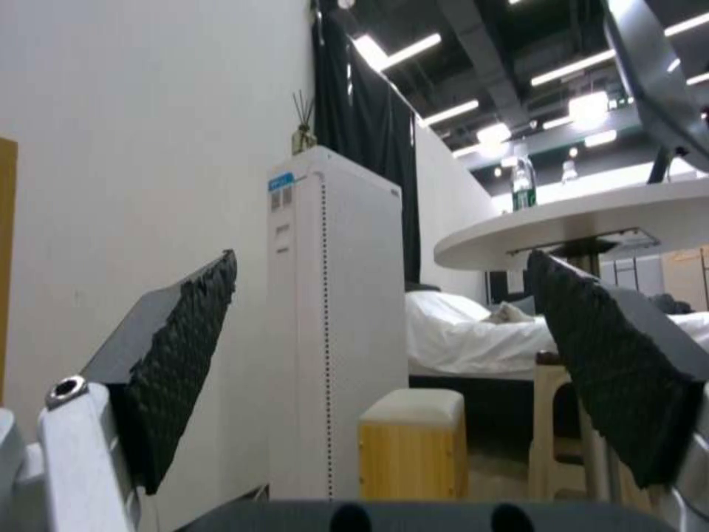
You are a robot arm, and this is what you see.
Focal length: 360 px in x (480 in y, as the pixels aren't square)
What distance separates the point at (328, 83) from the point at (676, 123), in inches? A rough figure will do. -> 72
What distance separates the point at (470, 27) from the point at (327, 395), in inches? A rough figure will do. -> 176
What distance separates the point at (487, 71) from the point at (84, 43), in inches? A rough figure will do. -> 203
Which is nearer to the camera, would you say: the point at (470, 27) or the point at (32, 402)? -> point at (32, 402)
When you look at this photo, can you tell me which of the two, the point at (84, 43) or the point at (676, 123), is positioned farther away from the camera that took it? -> point at (84, 43)
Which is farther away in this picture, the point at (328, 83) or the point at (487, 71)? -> point at (487, 71)
